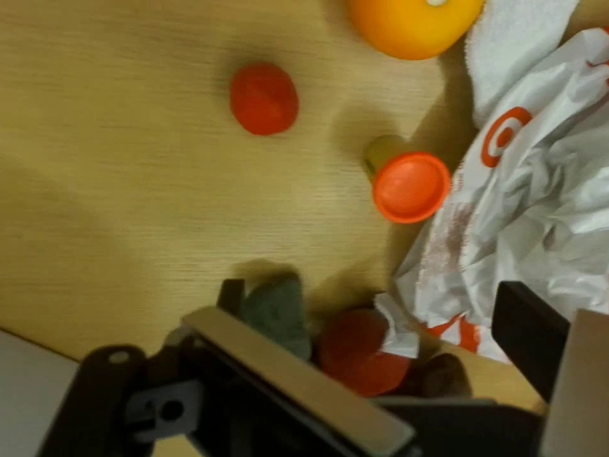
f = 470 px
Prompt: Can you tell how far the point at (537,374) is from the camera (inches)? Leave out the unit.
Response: 5.2

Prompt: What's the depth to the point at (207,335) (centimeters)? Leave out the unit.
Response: 10.7

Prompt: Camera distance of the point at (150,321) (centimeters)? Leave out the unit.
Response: 40.3

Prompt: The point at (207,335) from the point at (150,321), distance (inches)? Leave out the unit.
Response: 12.7

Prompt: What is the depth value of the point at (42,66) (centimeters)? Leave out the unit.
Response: 28.6

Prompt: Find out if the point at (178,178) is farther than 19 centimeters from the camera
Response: yep

